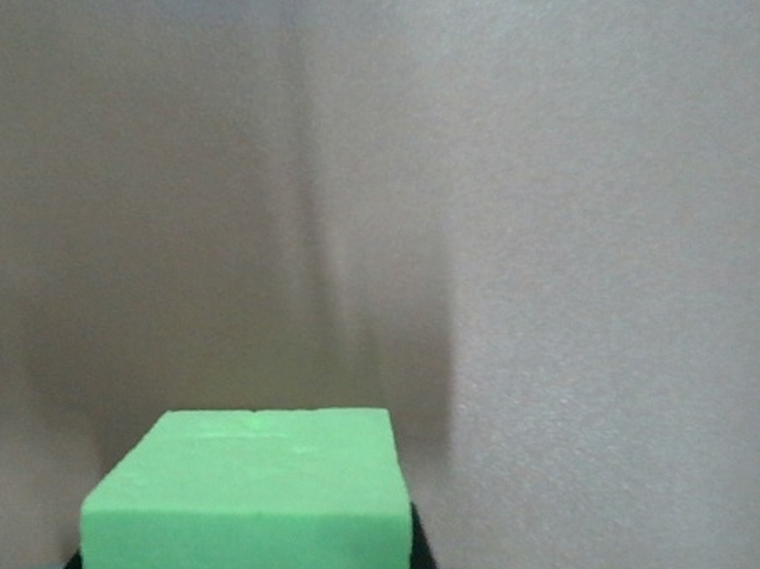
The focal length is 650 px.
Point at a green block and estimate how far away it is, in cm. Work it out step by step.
Location: (245, 539)
Edges: (84, 555), (409, 555)
Size in the image = 409 - 84 = 325 px
True size ≈ 5.8 cm
Distance from the camera = focal length × true size / size in the image = 650 × 5.8 / 325 = 11.6 cm
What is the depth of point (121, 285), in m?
0.17
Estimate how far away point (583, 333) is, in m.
0.16
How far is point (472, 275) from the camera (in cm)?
15.9
